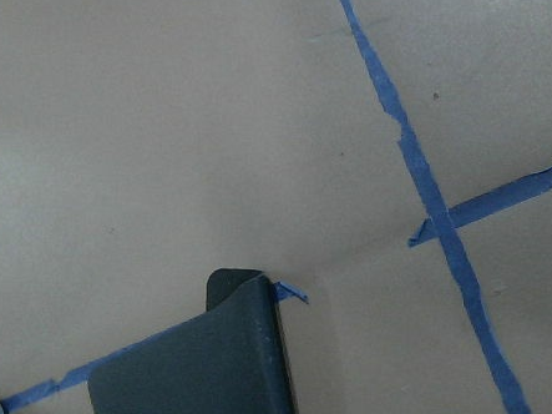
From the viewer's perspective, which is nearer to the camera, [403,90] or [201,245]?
[403,90]

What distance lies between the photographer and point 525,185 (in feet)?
0.829

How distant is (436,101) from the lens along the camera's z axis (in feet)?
0.901

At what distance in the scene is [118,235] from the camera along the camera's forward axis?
366 mm

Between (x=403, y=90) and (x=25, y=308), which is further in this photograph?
(x=25, y=308)

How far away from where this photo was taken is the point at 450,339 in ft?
0.869

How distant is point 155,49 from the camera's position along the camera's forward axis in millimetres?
364

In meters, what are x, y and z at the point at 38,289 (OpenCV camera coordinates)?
(-0.159, 0.055, 0.397)

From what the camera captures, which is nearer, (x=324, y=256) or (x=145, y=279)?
(x=324, y=256)

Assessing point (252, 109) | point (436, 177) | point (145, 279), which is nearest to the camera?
point (436, 177)

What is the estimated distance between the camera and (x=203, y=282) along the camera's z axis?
33.3 cm

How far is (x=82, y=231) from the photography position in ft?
1.252

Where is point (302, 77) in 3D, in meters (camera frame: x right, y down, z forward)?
(0.014, -0.070, 0.311)

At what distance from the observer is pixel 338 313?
0.958 ft

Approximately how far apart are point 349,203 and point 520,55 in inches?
4.22

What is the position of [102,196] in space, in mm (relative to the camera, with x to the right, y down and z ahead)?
(-111, -7, 375)

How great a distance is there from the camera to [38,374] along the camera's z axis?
391 mm

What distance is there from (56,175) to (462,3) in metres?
0.280

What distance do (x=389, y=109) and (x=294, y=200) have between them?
69mm

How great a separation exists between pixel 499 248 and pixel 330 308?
3.46 inches

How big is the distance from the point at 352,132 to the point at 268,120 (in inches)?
2.01

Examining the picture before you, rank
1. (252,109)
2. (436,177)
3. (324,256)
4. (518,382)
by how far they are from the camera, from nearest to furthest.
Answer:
1. (518,382)
2. (436,177)
3. (324,256)
4. (252,109)

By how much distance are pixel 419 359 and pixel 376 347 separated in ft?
0.070
